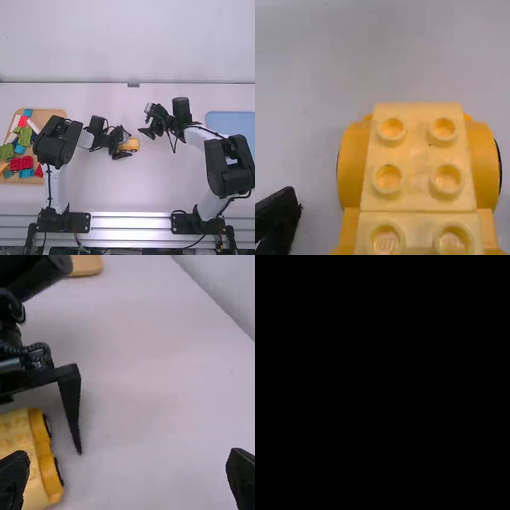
### How far left/right, up/down and in/out from the fingertips is the taxi near (x=418, y=170), in centimeters?
right by 0.2 centimeters, up by 2.7 centimeters and back by 1.5 centimeters

